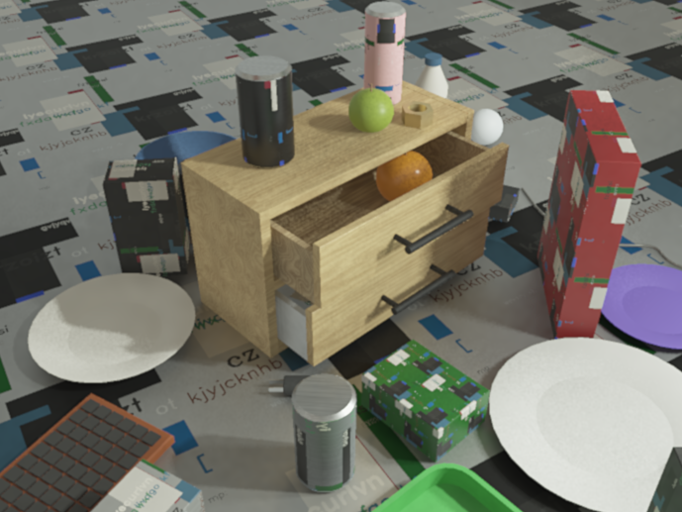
greater camera distance (the box at pixel (147, 216), the can at pixel (324, 432)): box
the plate at pixel (599, 420)–the can at pixel (324, 432) distance (cm): 35.3
z offset the surface at (240, 2) from the plate at pixel (599, 420) (cm): 120.7
farthest of the surface at (450, 443) and the surface at (655, 174): surface at (655, 174)
lens-to-surface at (117, 358) distance (cm): 98.4
estimated depth of the surface at (46, 317) (cm): 102.9
range to the surface at (365, 176) (cm): 109.5
measured depth of the surface at (131, 224) (cm): 106.8
